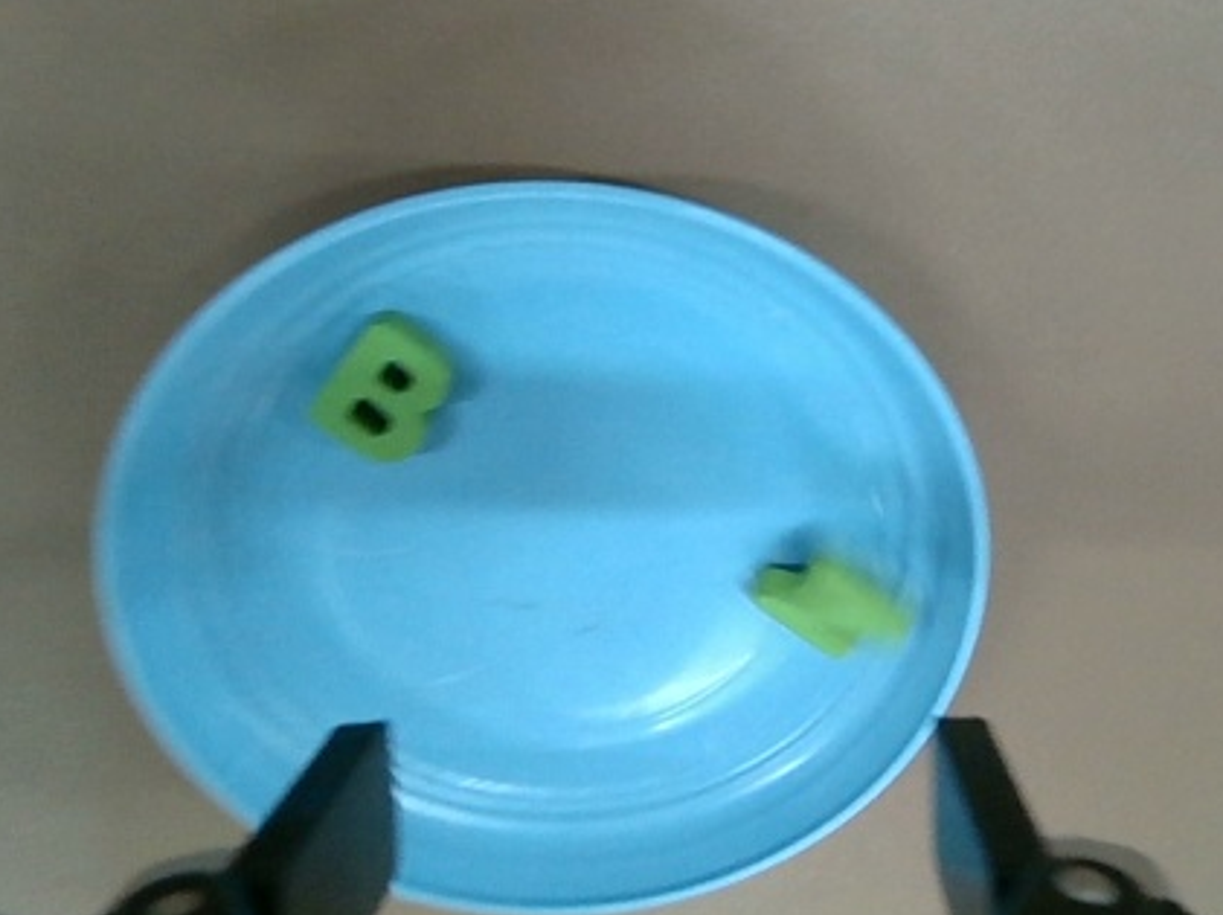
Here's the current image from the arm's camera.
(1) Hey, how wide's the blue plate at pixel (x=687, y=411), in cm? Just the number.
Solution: 19.4
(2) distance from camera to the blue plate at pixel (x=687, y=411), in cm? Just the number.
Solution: 26.1
